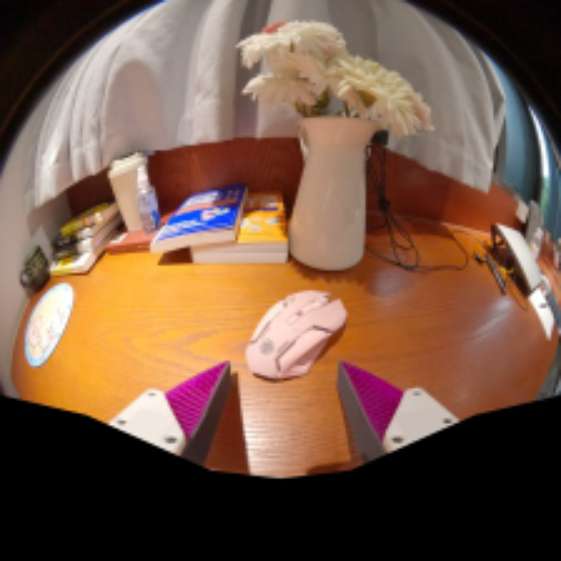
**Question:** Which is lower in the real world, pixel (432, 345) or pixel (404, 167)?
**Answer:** pixel (432, 345)

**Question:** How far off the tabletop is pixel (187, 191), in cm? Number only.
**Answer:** 5.9

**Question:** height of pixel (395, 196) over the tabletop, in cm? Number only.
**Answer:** 5.5

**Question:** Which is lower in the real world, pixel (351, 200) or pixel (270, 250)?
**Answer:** pixel (270, 250)

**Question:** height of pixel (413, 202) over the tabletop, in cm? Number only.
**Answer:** 4.6

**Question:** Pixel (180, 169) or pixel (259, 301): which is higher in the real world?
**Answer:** pixel (180, 169)

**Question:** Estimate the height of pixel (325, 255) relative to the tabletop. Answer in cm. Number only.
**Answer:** 3.0

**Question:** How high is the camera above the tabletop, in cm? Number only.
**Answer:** 20.2

